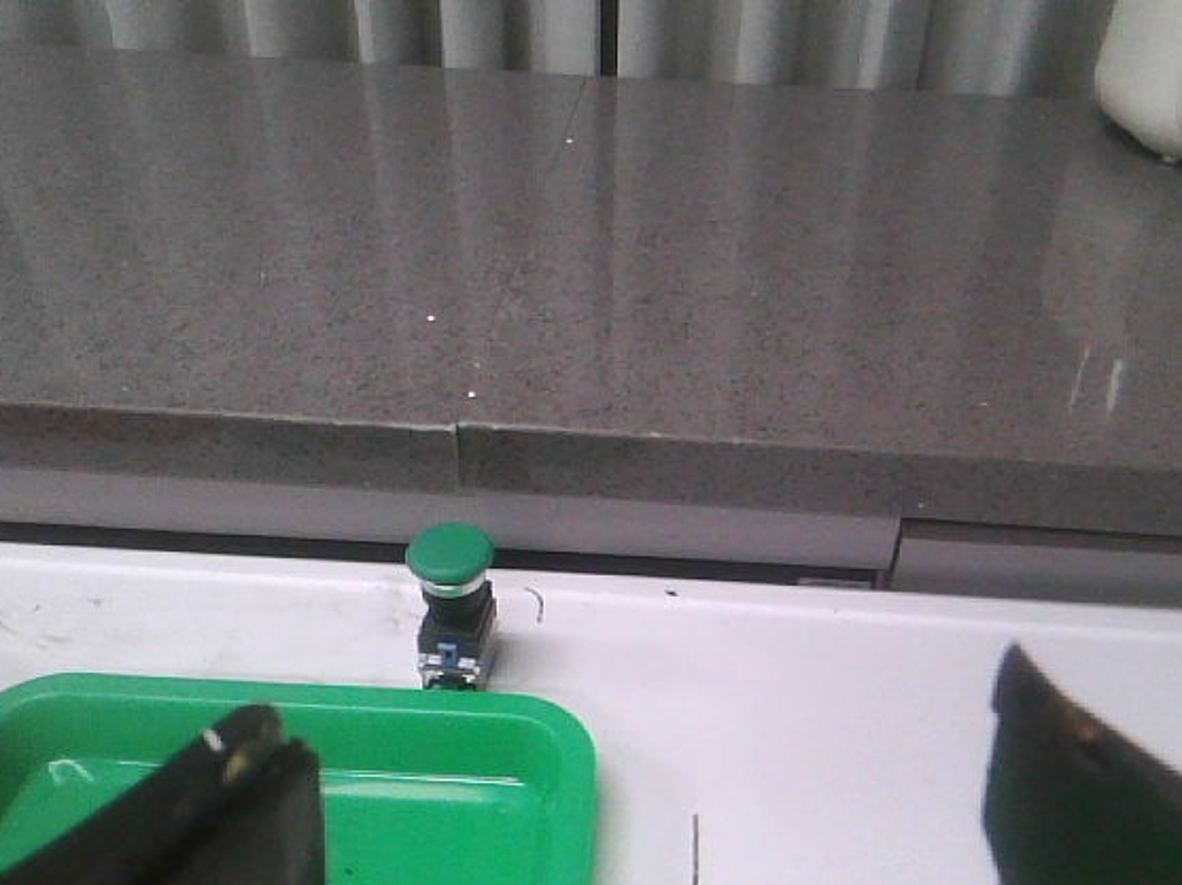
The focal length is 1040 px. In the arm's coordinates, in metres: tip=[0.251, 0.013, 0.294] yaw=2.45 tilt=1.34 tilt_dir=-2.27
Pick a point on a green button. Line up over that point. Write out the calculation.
Green button: at (448, 552)
Where the gripper would land: below the picture
Gap right in the picture ≈ -0.083 m
Gap up in the picture ≈ 0.285 m
Picture right, in the arm's axes = (cos(yaw), sin(yaw)) = (cos(2.45), sin(2.45)) = (-0.770, 0.638)
Picture up, in the arm's axes = (-sin(yaw), cos(yaw)) = (-0.638, -0.770)
Move = gap right × picture right + gap up × picture up = -0.083 × (-0.770, 0.638) + 0.285 × (-0.638, -0.770) = (-0.118, -0.272) m
Goal = tip + move = (0.251, 0.013) + (-0.118, -0.272) = (0.133, -0.259) m
Length of the move = √((-0.118)² + (-0.272)²) = 0.296 m
Lined up to begin with (within 0.02 m)? 0.296 ≥ 0.02, so no
